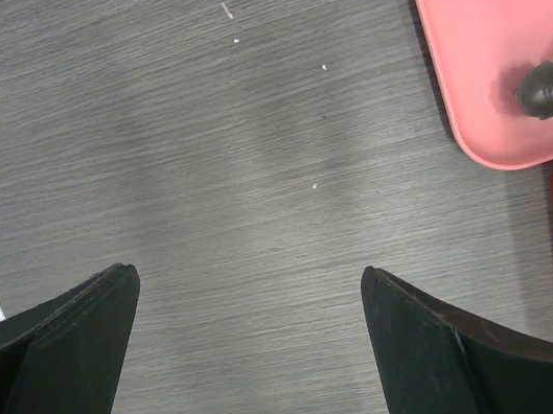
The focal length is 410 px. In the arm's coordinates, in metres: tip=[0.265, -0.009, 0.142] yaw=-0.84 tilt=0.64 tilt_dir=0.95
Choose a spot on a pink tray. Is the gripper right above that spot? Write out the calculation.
Pink tray: pixel (494, 22)
Where the gripper would land: (281, 201)
Error right in the picture ≈ 0.117 m
Error up in the picture ≈ 0.106 m
Picture right, in the arm's axes = (cos(yaw), sin(yaw)) = (cos(-0.84), sin(-0.84)) = (0.667, -0.745)
Picture up, in the arm's axes = (-sin(yaw), cos(yaw)) = (0.745, 0.667)
Move = error right × picture right + error up × picture up = 0.117 × (0.667, -0.745) + 0.106 × (0.745, 0.667) = (0.157, -0.016) m
New position = tip + move = (0.265, -0.009) + (0.157, -0.016) = (0.422, -0.025) m
Length of the move = √(0.157² + (-0.016)²) = 0.158 m
Lined up (within 0.02 m)? 0.158 ≥ 0.02, so no
